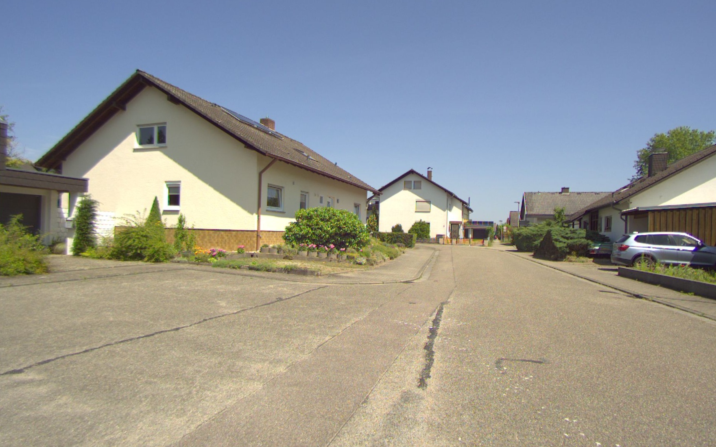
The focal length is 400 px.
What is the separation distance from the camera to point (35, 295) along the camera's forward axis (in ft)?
22.3

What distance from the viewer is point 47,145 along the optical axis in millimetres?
20098

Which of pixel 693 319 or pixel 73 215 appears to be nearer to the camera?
pixel 693 319

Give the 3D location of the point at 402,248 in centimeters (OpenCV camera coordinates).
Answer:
(297, 162, 2668)

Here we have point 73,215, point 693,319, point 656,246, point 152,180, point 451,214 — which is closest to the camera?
point 693,319

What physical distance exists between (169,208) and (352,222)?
8569 millimetres

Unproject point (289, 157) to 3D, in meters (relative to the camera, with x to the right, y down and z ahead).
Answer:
(-3.01, -2.80, 17.61)

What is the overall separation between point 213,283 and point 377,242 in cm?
1299

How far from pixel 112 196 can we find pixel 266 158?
883 centimetres

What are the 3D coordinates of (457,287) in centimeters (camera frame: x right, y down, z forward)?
(247, 154, 999)

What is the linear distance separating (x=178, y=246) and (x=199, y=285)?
22.2 ft

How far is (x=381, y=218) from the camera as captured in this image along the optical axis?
5550 cm

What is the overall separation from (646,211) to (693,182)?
4786mm

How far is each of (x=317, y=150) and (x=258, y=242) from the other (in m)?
15.4

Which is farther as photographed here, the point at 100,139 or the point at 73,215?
the point at 100,139

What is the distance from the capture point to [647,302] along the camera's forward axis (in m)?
8.77

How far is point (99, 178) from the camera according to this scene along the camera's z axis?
19.9m

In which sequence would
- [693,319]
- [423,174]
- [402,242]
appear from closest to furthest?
[693,319]
[402,242]
[423,174]

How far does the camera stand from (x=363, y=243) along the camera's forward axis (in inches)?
727

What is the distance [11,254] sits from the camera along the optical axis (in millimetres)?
9851

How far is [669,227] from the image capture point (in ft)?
62.6

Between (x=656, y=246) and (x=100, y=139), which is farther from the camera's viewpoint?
(x=100, y=139)

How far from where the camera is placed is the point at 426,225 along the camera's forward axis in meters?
51.3
